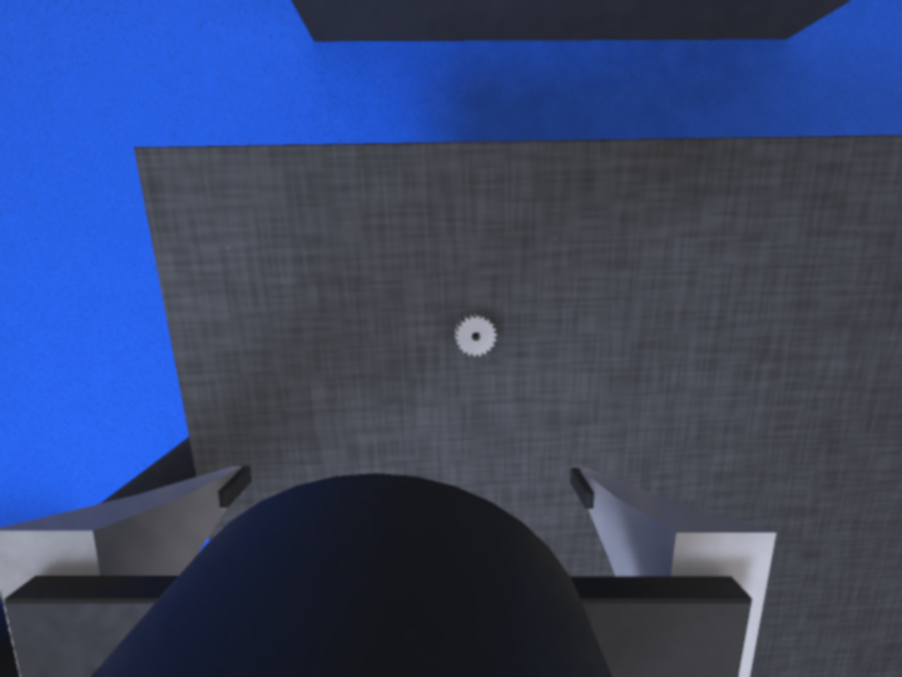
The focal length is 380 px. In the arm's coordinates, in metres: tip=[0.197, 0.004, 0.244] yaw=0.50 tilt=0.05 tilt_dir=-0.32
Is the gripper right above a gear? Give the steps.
Gear: at (476, 341)
Where the gripper would land: (424, 335)
Gap right in the image ≈ 0.044 m
Gap up in the image ≈ -0.001 m
Image right, in the arm's axes = (cos(yaw), sin(yaw)) = (cos(0.50), sin(0.50)) = (0.878, 0.479)
Image up, in the arm's axes = (-sin(yaw), cos(yaw)) = (-0.479, 0.878)
Move = gap right × image right + gap up × image up = 0.044 × (0.878, 0.479) + (-0.001) × (-0.479, 0.878) = (0.039, 0.020) m
Target = tip + move = (0.197, 0.004) + (0.039, 0.020) = (0.236, 0.024) m
Distance to move = √(0.039² + 0.020²) = 0.044 m
Lined up (within 0.02 m)? 0.044 ≥ 0.02, so no
